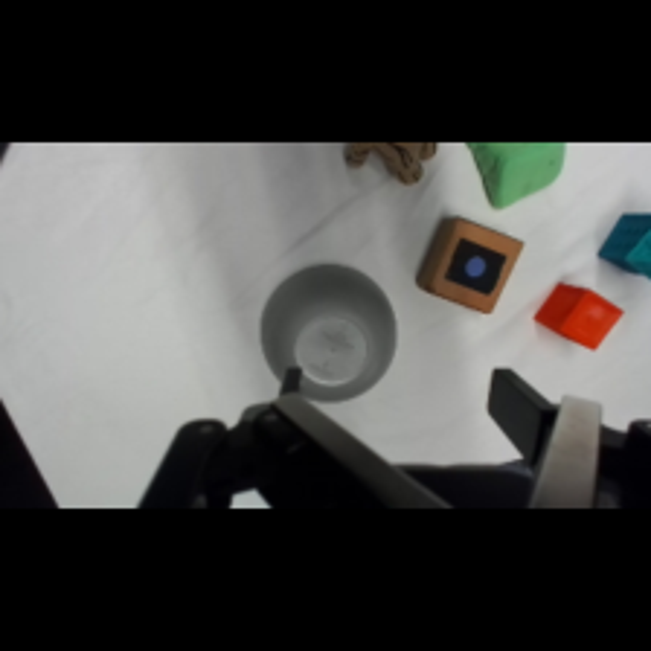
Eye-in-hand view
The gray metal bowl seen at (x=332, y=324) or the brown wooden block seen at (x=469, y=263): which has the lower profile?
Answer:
The brown wooden block
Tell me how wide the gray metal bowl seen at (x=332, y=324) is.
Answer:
15.8cm
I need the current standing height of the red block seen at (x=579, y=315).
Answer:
5.4cm
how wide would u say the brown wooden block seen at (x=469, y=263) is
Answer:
9.8cm
